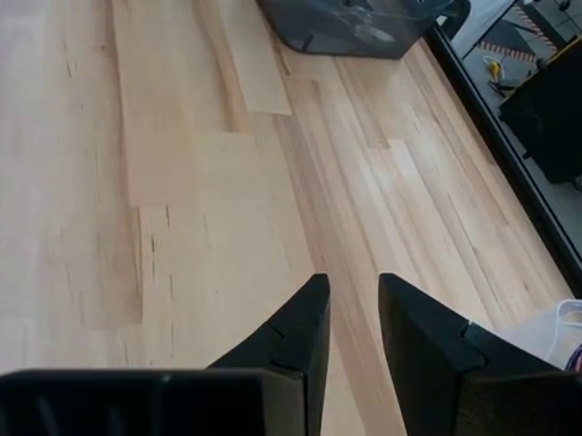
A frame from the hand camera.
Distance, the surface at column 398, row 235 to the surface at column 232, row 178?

~0.141 meters

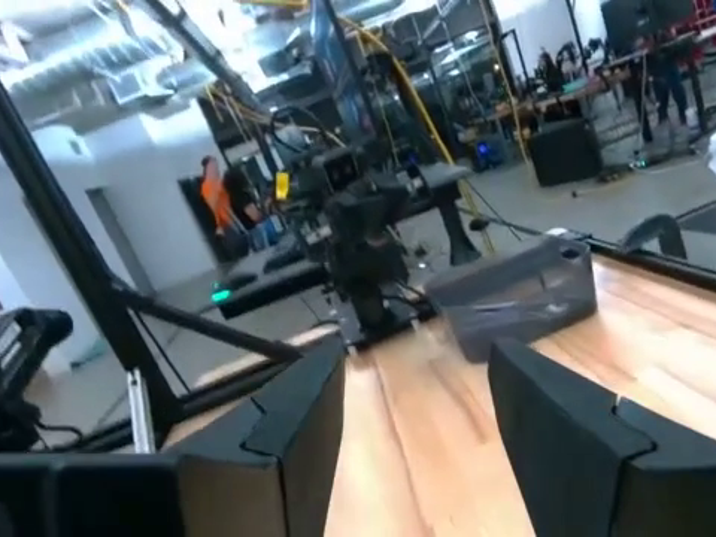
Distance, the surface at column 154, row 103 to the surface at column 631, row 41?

~4.594 meters

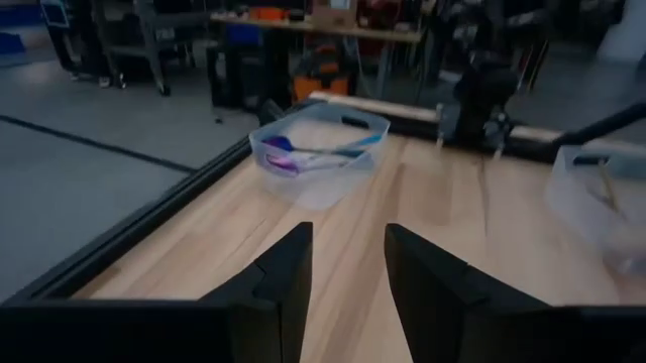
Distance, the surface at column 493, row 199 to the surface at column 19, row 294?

~0.579 meters

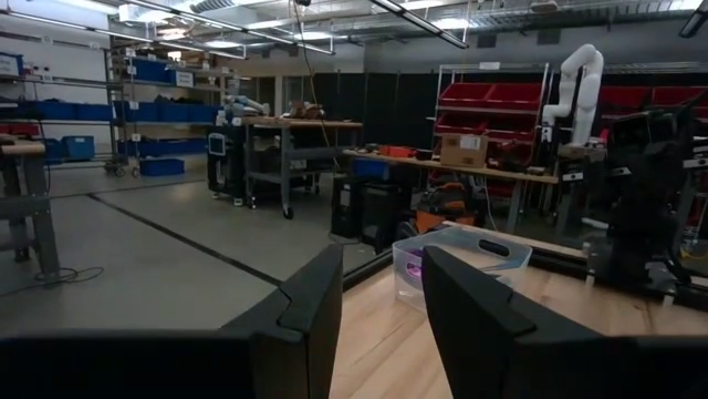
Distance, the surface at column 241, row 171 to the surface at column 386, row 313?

~3.940 meters

